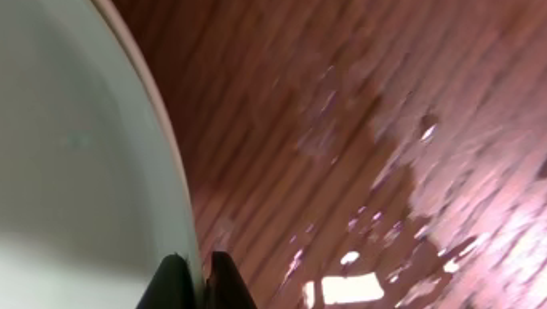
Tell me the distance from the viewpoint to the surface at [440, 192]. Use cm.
11.9 centimetres

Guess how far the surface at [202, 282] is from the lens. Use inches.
3.2 inches

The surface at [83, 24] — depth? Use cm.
10.2 centimetres

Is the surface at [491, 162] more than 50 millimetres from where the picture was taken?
yep

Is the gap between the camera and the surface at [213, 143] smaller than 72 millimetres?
nope

